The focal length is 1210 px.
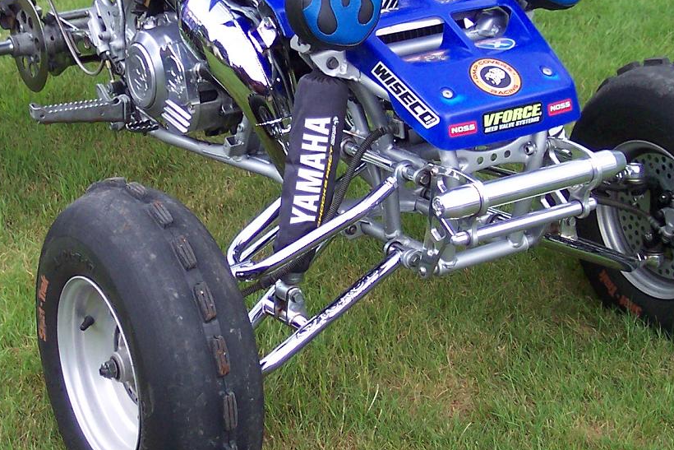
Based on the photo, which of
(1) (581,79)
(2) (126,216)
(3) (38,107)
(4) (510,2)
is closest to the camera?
(2) (126,216)

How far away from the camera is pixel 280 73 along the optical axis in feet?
10.8

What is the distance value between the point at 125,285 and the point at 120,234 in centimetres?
13

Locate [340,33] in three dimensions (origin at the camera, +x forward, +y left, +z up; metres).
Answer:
(2.77, -0.01, 0.44)

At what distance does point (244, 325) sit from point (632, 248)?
1.51m

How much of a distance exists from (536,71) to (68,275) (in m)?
1.24

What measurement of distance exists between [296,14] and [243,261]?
0.71 metres

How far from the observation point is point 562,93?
296 cm

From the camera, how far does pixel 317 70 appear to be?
3047mm

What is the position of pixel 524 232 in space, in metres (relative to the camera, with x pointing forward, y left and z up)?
(3.09, -0.47, -0.02)

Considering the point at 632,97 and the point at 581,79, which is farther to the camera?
the point at 581,79

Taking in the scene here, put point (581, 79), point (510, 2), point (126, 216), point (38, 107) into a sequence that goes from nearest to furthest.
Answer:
point (126, 216) → point (510, 2) → point (38, 107) → point (581, 79)

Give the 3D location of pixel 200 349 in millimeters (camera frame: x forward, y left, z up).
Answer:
(2547, 286, -258)

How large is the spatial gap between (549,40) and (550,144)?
2575 mm

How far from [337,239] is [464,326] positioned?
690 millimetres

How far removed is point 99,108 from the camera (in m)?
4.03

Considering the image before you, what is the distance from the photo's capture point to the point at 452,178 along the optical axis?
291 centimetres

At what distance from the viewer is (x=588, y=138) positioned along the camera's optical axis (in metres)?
3.57

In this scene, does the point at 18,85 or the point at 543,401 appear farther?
the point at 18,85

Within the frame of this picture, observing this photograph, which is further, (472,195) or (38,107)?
(38,107)

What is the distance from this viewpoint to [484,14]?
3222mm

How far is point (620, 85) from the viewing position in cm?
344

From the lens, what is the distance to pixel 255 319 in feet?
9.87
